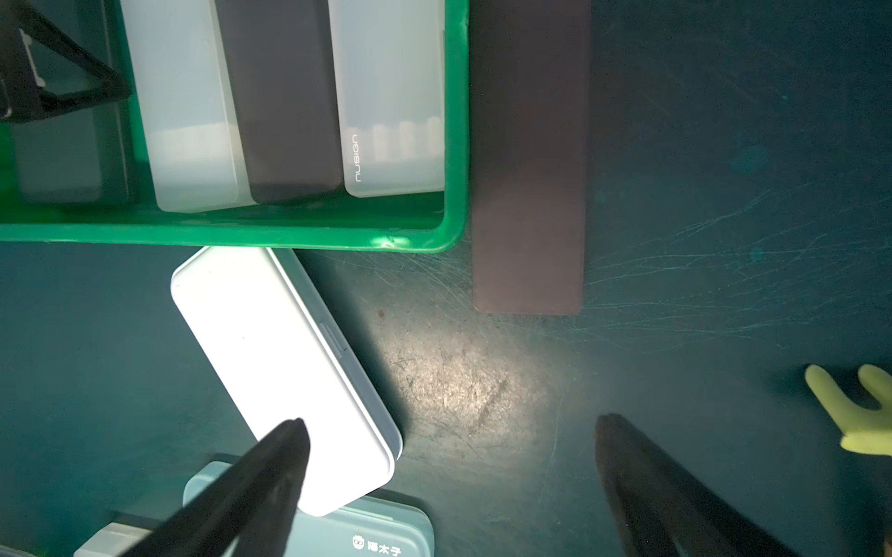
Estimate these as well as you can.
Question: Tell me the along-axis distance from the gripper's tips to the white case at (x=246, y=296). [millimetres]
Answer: 124 mm

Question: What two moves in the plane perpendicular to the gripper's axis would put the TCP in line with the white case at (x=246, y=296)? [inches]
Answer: Left by 5.6 in / down by 1.1 in

